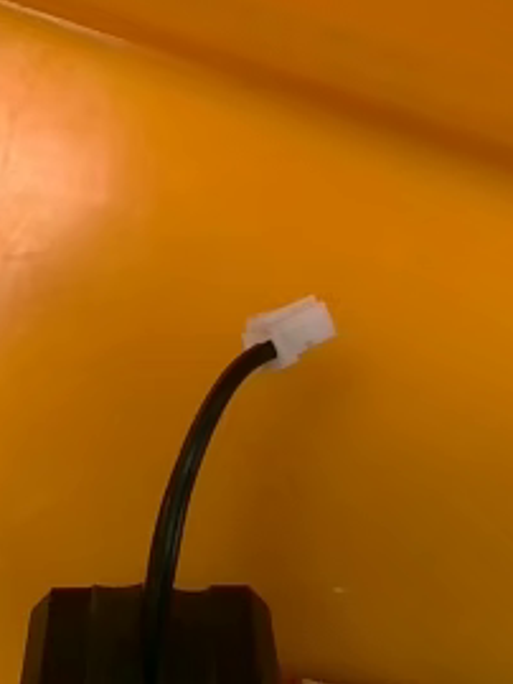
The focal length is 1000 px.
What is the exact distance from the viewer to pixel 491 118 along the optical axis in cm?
11.9

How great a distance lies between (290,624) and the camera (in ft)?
0.430

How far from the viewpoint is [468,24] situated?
9.6 cm

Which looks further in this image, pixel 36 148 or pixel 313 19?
pixel 36 148

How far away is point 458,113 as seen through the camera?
0.121 m

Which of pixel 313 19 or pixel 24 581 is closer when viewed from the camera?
pixel 313 19

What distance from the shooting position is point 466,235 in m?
0.135

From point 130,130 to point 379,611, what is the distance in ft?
0.221

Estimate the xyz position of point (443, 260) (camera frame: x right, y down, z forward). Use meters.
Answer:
(0.024, -0.011, 0.135)

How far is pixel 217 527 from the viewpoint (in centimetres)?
12.9

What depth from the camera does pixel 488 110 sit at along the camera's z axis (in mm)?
117

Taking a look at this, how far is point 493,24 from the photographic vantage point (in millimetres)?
94

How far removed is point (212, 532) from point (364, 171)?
50mm

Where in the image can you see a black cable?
(194, 451)

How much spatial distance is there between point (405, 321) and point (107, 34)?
0.176 ft

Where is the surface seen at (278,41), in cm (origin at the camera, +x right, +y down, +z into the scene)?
(0.3, -3.5, 11.3)
